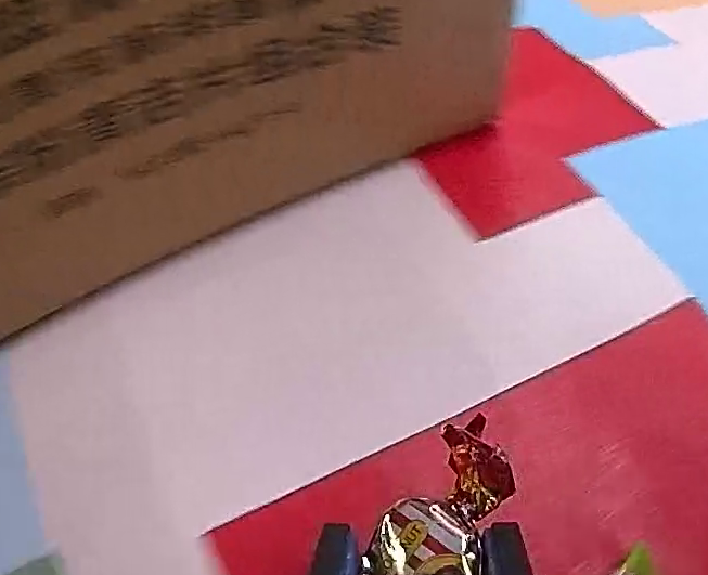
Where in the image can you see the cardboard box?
(x=102, y=29)
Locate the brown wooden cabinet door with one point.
Not found.
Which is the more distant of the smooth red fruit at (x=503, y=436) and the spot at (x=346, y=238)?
Smooth red fruit not visible.
